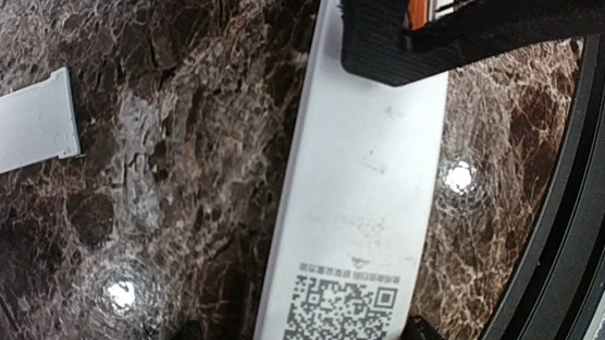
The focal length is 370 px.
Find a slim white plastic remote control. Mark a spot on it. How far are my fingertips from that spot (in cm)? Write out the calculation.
Where the fingertips would meet: at (305, 338), depth ≈ 9.2 cm
Slim white plastic remote control: at (355, 204), depth ≈ 8.3 cm
Ahead = object depth - fingertip depth = 8.3 - 9.2 = -0.9 cm
Right of the fingertips ≈ 1.1 cm
Down from the fingertips ≈ -4.0 cm
Straight-line distance = √(ahead² + right² + down²) = √((-0.9)² + 1.1² + (-4.0)²) = 4.2 cm
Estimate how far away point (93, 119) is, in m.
0.098
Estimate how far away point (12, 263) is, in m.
0.090
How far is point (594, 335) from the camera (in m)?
0.108
